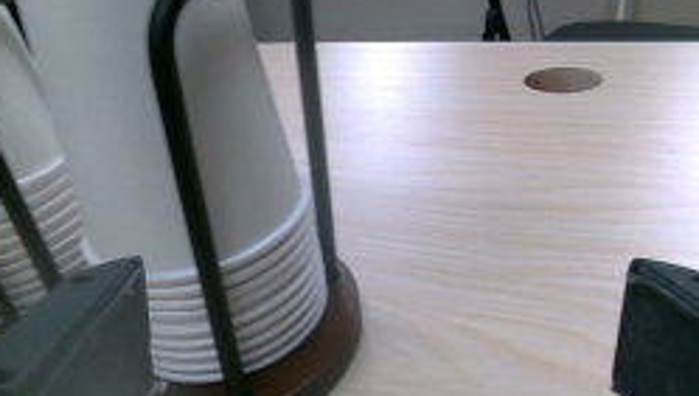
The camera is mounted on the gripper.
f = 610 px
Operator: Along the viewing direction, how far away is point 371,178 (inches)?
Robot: 12.7 in
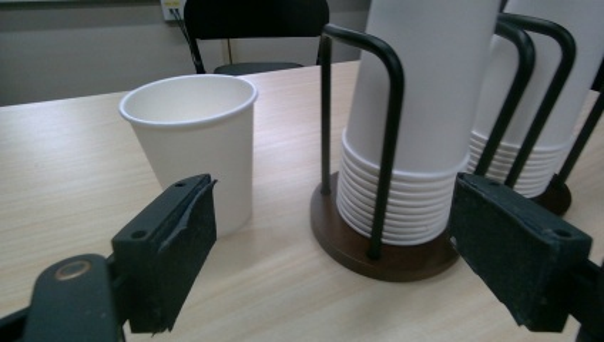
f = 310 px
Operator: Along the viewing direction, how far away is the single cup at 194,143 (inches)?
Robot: 6.2 in
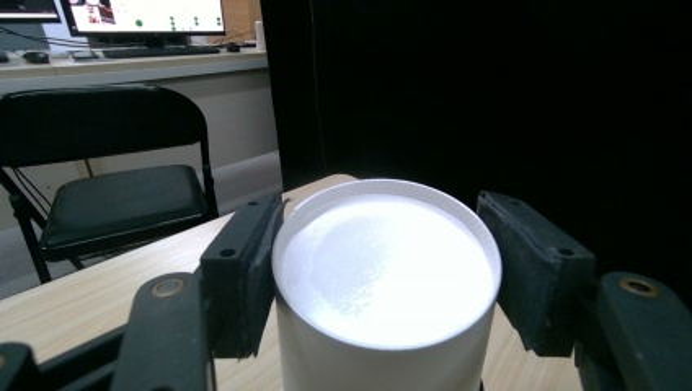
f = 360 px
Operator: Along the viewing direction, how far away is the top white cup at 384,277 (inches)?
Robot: 3.3 in
